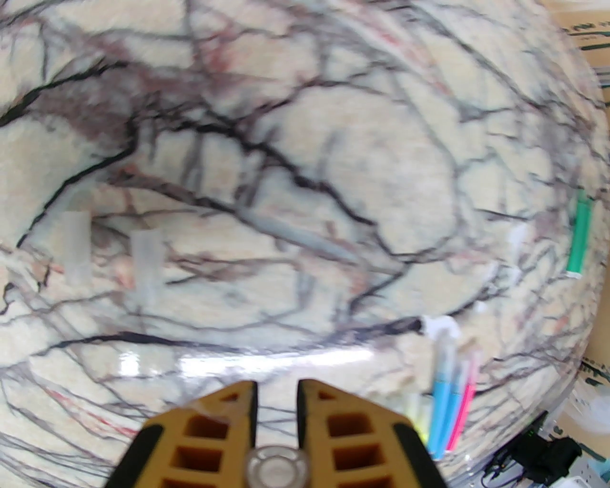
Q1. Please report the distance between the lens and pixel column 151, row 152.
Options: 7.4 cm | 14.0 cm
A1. 14.0 cm

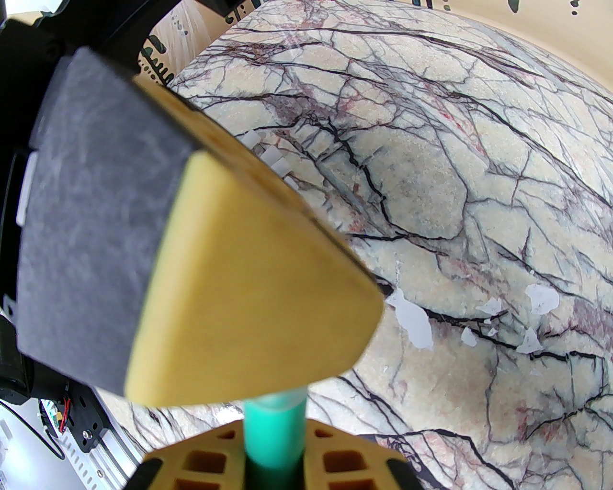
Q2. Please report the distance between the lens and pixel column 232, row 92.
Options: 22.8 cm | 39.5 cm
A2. 39.5 cm

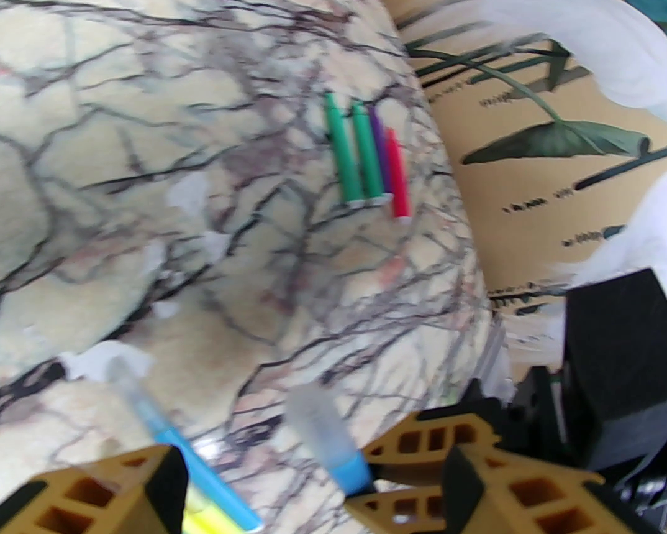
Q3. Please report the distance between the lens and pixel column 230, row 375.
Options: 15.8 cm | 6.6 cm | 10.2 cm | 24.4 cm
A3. 24.4 cm

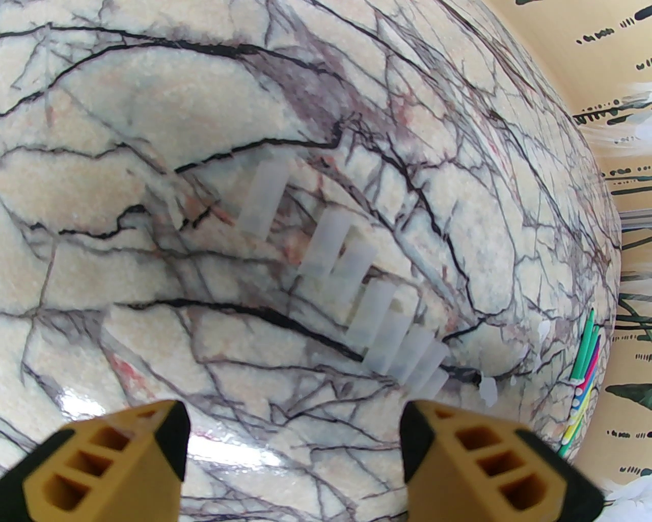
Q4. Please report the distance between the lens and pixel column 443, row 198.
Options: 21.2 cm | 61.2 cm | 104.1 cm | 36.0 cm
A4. 21.2 cm

